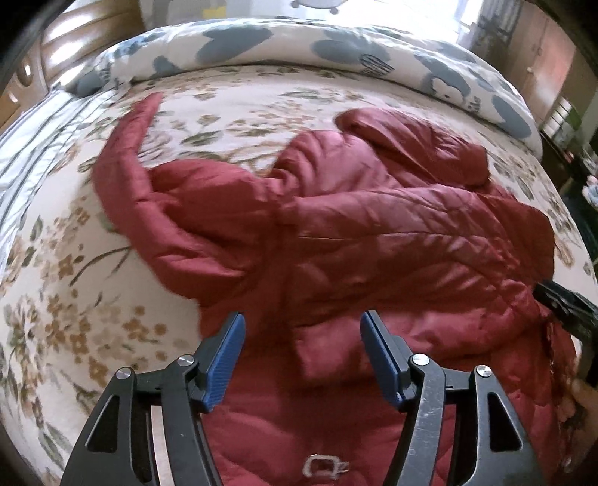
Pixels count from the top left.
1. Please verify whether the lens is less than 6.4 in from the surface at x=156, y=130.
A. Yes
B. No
B. No
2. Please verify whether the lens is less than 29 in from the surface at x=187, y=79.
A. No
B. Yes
B. Yes
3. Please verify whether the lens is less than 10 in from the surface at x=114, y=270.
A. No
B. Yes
B. Yes
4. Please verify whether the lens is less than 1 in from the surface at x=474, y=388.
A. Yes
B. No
B. No
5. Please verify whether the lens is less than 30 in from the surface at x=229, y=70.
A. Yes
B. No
A. Yes
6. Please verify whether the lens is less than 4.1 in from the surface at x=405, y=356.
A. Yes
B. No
A. Yes
